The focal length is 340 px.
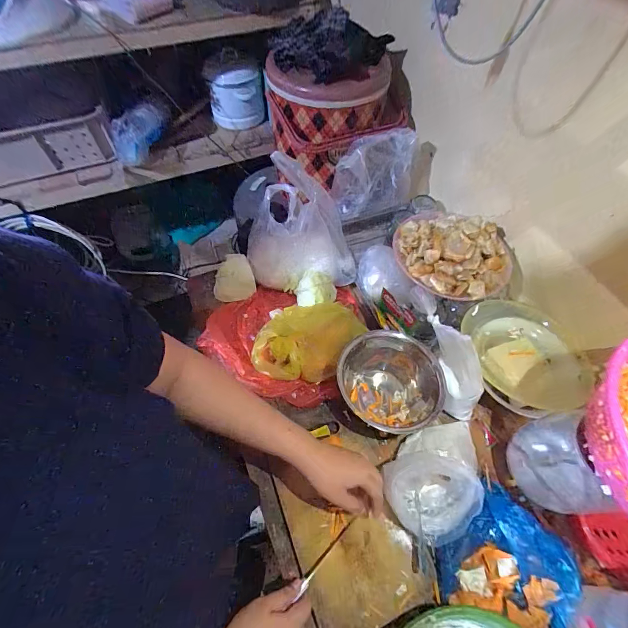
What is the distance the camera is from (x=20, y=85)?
38.71 inches

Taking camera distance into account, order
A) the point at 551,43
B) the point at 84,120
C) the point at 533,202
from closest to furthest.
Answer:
the point at 551,43 < the point at 533,202 < the point at 84,120

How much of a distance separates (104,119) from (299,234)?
87.7cm

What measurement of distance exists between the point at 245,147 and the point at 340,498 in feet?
3.566

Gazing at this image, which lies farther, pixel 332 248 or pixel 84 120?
pixel 84 120

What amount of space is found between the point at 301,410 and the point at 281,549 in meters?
0.203

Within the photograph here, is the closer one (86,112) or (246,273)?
(246,273)

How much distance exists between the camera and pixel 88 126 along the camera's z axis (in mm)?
1037

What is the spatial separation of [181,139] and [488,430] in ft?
3.855

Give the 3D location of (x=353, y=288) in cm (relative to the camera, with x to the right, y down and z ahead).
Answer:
(8.7, -5.6, 75.6)

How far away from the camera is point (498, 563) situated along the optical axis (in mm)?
471

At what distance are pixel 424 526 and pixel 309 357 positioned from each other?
309 mm

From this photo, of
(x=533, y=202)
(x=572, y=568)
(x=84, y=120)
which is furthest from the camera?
(x=84, y=120)

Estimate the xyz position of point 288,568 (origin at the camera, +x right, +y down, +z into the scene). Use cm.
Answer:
(-3.6, 36.3, 48.3)

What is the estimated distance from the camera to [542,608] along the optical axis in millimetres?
445

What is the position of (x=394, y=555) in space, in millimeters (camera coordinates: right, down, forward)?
(117, 348, 490)

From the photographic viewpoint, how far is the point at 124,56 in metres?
0.971

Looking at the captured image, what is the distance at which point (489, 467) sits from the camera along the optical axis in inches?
22.57

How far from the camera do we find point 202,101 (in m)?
1.159

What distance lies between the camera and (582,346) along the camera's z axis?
0.605 metres

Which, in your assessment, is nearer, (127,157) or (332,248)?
(332,248)

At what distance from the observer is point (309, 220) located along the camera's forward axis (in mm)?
616

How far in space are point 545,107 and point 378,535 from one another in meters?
0.730
